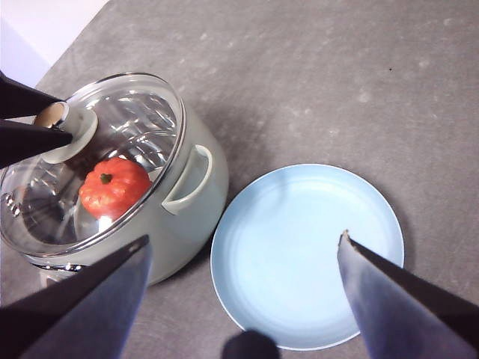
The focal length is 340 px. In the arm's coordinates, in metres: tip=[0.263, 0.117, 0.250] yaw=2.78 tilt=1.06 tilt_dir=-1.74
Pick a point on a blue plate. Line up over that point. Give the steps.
Blue plate: at (280, 307)
Spot straight below the gripper: (321, 356)
Gap right in the image ≈ 0.020 m, ignoring height (the point only appears left of the landing spot because of the viewpoint)
Gap up in the image ≈ -0.035 m, ignoring height (the point only appears above the landing spot because of the viewpoint)
Image right, in the arm's axes = (cos(yaw), sin(yaw)) = (cos(2.78), sin(2.78)) = (-0.935, 0.354)
Image up, in the arm's axes = (-sin(yaw), cos(yaw)) = (-0.354, -0.935)
Move = gap right × image right + gap up × image up = 0.020 × (-0.935, 0.354) + (-0.035) × (-0.354, -0.935) = (-0.006, 0.040) m
Target = tip + move = (0.263, 0.117) + (-0.006, 0.040) = (0.257, 0.157) m
Distance to move = √((-0.006)² + 0.040²) = 0.040 m
Lined up before moving (within 0.02 m)? 0.040 ≥ 0.02, so no
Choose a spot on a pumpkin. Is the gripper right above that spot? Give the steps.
Pumpkin: at (117, 182)
Spot straight below the gripper: (321, 356)
Gap right in the image ≈ -0.192 m
Gap up in the image ≈ 0.164 m
Image right, in the arm's axes = (cos(yaw), sin(yaw)) = (cos(2.78), sin(2.78)) = (-0.935, 0.354)
Image up, in the arm's axes = (-sin(yaw), cos(yaw)) = (-0.354, -0.935)
Move = gap right × image right + gap up × image up = -0.192 × (-0.935, 0.354) + 0.164 × (-0.354, -0.935) = (0.121, -0.221) m
Target = tip + move = (0.263, 0.117) + (0.121, -0.221) = (0.384, -0.104) m
Distance to move = √(0.121² + (-0.221)²) = 0.252 m
Lined up (within 0.02 m)? 0.252 ≥ 0.02, so no
